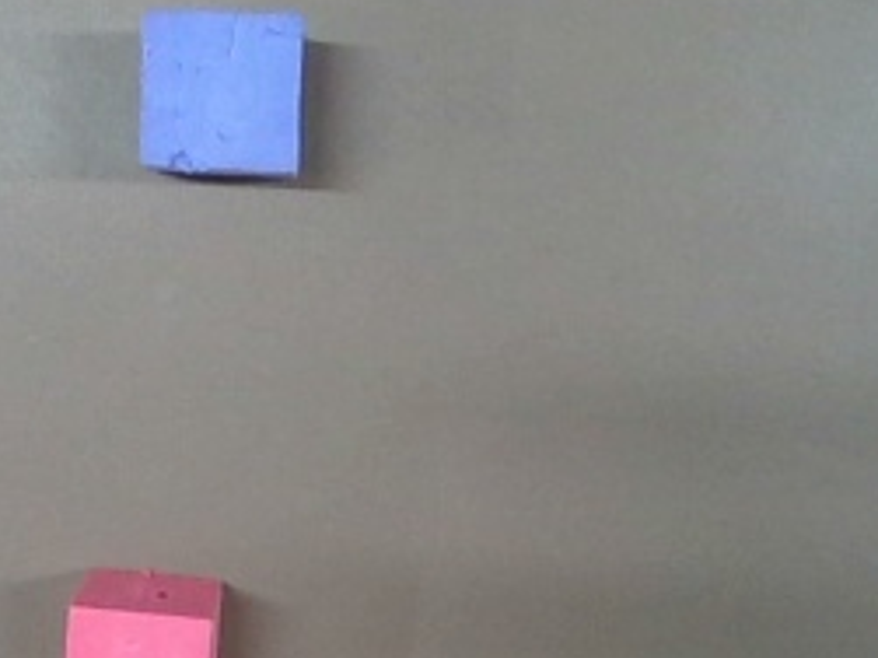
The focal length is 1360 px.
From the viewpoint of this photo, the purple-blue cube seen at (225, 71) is 20.3 in away.
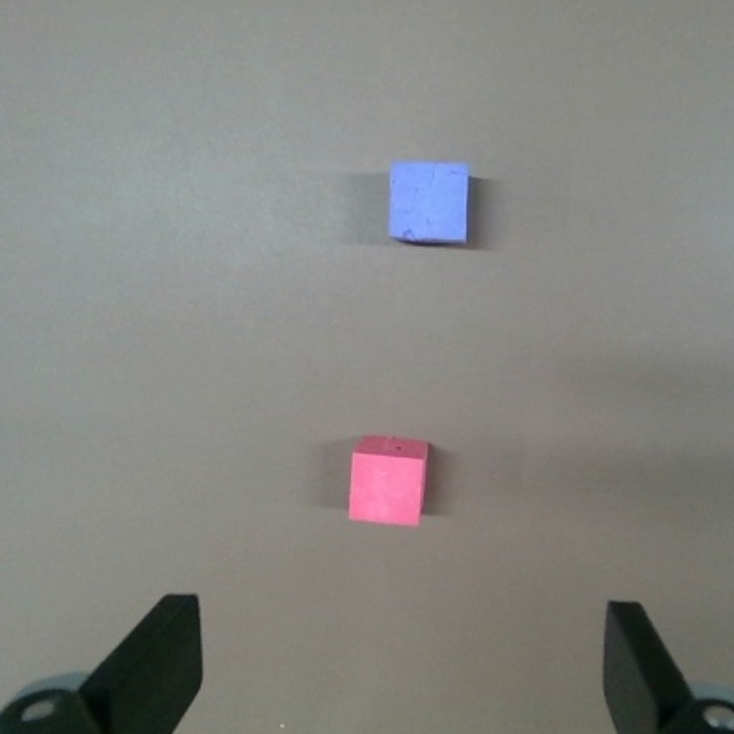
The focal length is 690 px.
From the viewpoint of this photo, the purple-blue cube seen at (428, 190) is 21.2 in away.
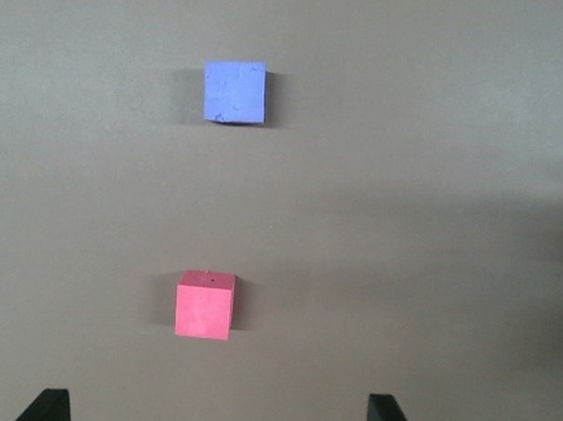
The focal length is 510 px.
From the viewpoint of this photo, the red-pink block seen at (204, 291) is 21.7 in away.
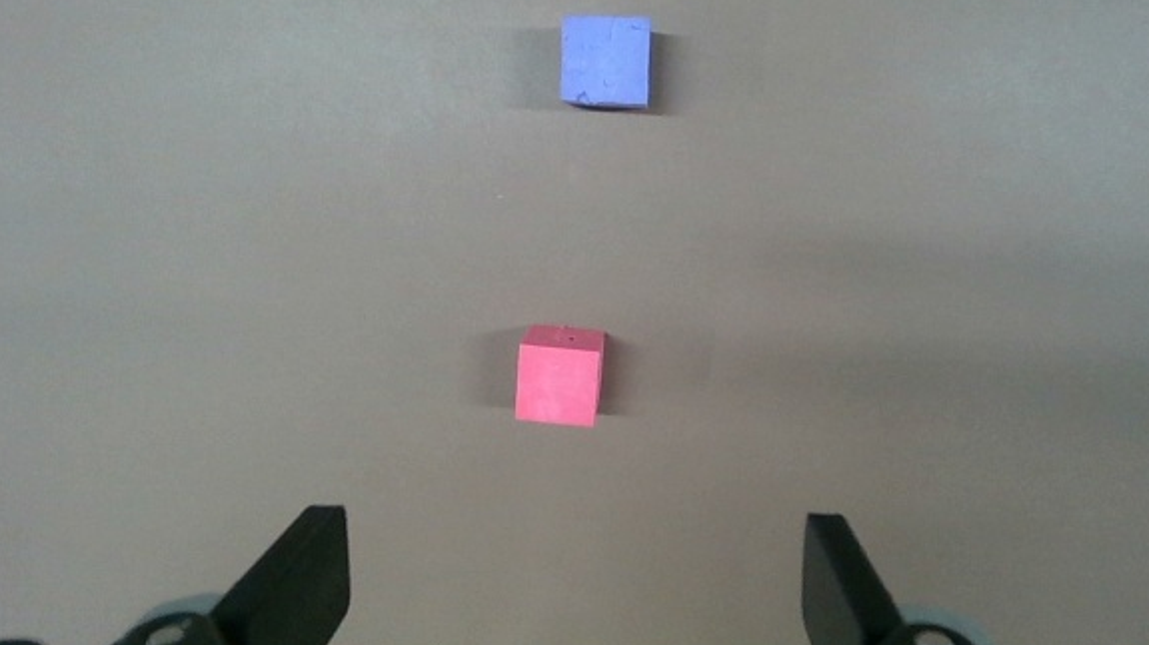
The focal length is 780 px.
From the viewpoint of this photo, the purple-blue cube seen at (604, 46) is 21.1 in away.
